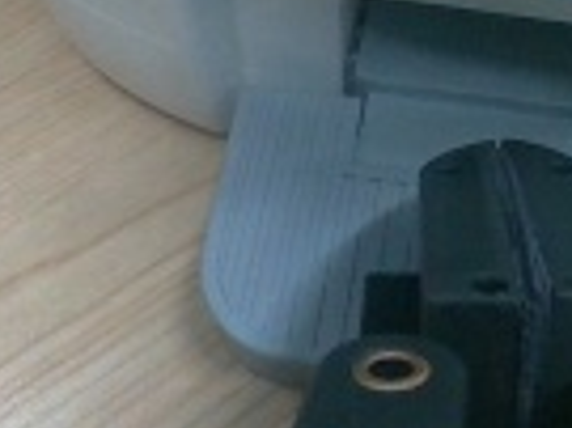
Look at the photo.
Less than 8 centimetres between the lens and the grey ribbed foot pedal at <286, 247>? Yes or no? No.
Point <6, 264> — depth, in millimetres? That's 133 millimetres.
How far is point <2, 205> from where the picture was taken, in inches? 5.4 inches.
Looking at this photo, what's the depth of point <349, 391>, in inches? It's about 2.6 inches away.
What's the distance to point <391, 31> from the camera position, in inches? I'd say 4.5 inches.
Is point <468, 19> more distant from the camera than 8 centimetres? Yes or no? Yes.
